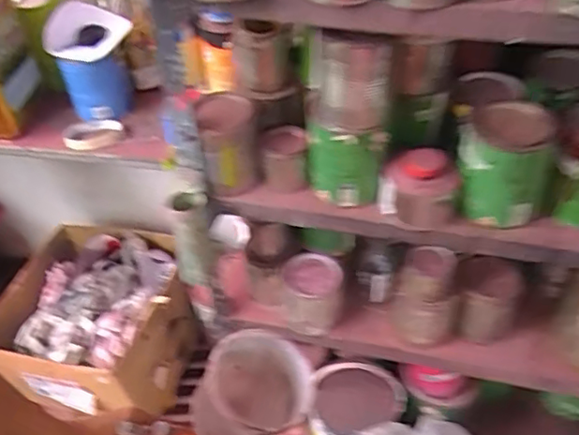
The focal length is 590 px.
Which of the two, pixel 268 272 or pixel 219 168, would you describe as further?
pixel 268 272

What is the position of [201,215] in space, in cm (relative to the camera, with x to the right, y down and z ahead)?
(-12.7, -0.3, 86.0)

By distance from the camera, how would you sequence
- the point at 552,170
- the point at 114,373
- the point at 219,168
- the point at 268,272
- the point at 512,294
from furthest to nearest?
the point at 114,373
the point at 268,272
the point at 512,294
the point at 219,168
the point at 552,170

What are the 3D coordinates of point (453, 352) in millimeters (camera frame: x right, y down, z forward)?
(276, 227, 998)

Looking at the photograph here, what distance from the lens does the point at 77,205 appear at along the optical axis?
61.60 inches

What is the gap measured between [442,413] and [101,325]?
28.54 inches

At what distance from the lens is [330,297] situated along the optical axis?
3.110ft

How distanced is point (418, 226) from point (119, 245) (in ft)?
2.894

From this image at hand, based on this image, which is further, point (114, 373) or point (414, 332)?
point (114, 373)

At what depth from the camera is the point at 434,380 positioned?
112.8 cm

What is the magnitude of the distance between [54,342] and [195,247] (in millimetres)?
623

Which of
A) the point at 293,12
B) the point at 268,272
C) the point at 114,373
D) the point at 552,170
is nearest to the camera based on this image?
the point at 293,12

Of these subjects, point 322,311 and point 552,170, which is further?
point 322,311

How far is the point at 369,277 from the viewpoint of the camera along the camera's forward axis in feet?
3.345

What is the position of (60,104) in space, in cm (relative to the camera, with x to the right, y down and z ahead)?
(-42.6, -21.0, 110.6)

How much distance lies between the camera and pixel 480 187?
2.440 ft

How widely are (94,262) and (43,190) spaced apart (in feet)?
0.782

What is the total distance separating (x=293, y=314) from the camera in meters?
1.011

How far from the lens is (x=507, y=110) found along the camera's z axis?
747 millimetres

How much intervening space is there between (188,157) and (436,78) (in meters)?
0.345

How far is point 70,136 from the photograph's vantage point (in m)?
1.041

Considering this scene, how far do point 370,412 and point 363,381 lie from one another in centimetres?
7.7

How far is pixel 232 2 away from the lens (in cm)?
61.9
